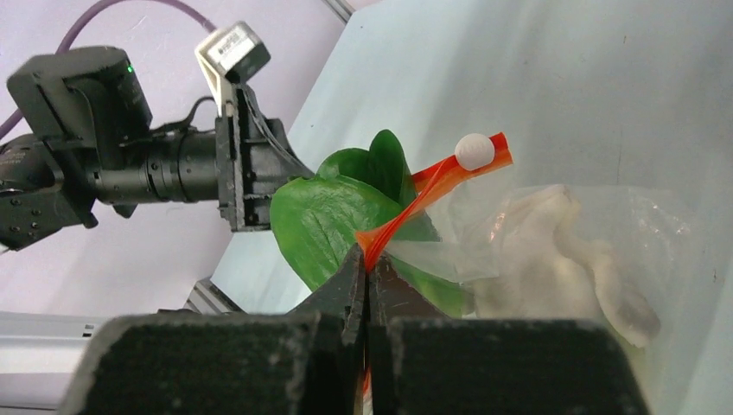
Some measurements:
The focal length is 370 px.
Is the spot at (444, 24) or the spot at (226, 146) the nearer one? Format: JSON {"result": "spot at (226, 146)"}
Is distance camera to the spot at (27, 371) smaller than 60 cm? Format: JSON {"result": true}
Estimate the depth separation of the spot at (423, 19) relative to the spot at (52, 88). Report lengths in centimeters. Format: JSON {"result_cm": 42}
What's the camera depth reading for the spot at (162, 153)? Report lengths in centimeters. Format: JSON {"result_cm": 28}
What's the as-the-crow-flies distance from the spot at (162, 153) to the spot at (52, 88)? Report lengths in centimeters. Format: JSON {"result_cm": 7}
